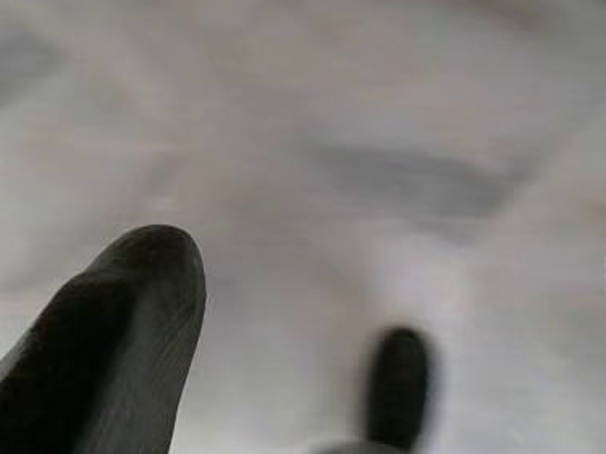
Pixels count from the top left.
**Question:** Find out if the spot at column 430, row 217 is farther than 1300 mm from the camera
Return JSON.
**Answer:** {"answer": false}

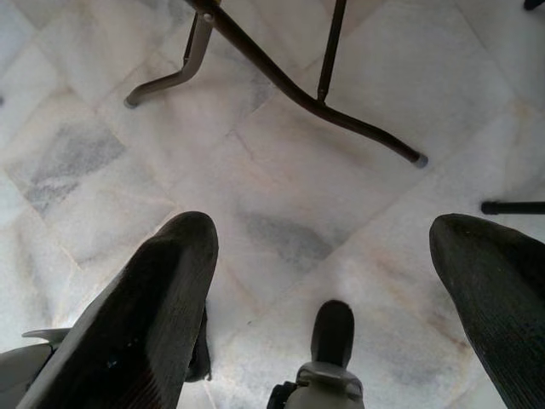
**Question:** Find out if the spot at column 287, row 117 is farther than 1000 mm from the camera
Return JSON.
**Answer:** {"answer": false}

